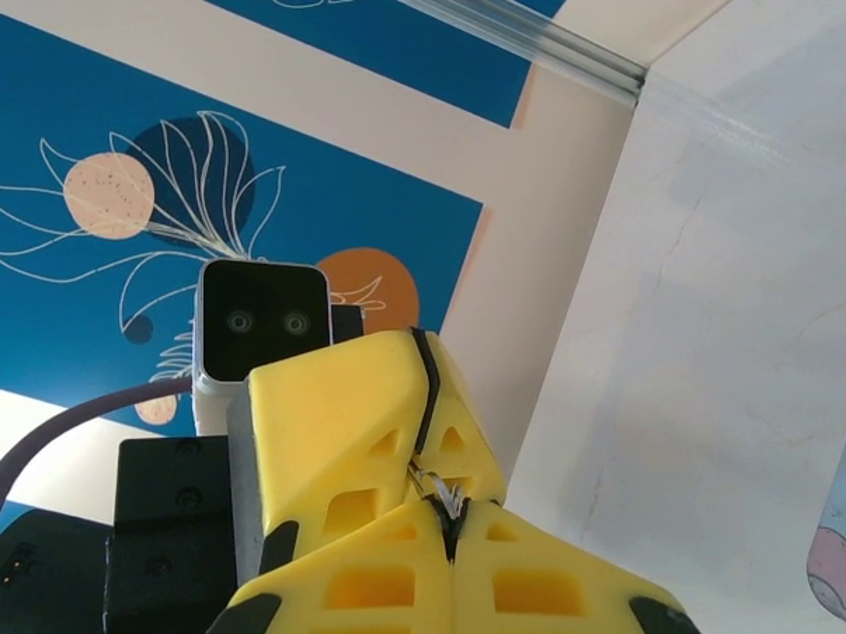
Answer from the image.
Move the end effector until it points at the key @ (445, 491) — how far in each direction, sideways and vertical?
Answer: For a straight-on approach to the key @ (445, 491), shift the end effector 1 mm left and 8 mm up.
